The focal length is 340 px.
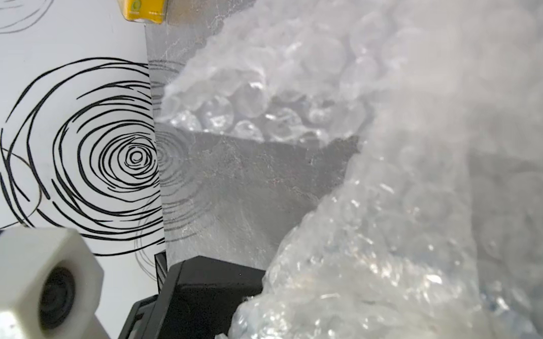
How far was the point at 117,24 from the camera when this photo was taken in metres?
0.583

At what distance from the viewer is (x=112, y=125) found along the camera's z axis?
2.035 feet

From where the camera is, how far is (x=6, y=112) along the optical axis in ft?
1.840

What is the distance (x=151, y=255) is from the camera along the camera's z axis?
0.718m

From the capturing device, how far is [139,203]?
2.223 feet

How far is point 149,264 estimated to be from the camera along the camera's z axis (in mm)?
722

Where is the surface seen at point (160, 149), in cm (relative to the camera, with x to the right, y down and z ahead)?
(-16.1, -2.7, 56.5)

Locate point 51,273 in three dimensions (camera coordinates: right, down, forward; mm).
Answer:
(-63, 29, 116)

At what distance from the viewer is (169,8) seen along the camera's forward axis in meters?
0.416

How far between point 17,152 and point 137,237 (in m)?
0.216

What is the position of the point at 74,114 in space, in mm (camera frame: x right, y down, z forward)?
(-289, -76, 595)

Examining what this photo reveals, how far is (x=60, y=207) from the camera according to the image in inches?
24.50

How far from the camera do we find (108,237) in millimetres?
671
